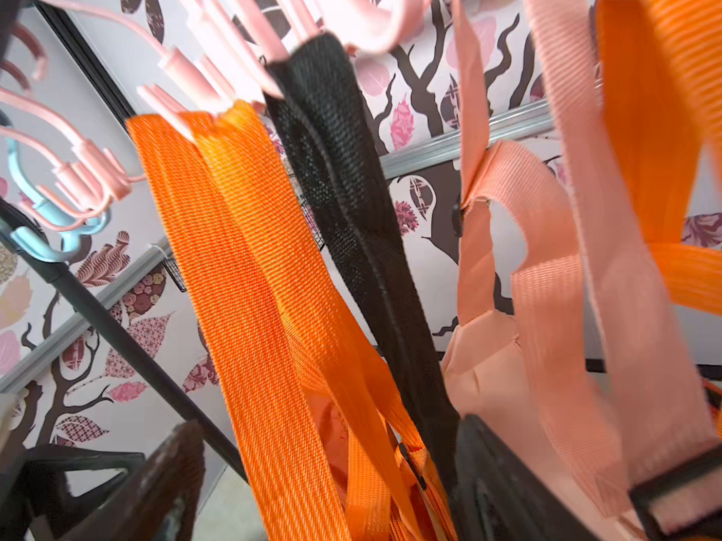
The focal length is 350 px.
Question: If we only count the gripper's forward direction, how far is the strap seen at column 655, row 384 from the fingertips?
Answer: 0.026 m

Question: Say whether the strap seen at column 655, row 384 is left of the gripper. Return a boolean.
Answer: false

